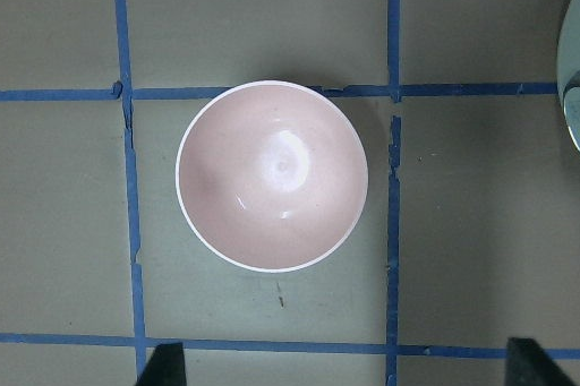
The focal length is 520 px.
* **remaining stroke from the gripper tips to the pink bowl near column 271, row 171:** 12 inches
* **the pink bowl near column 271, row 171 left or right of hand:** left
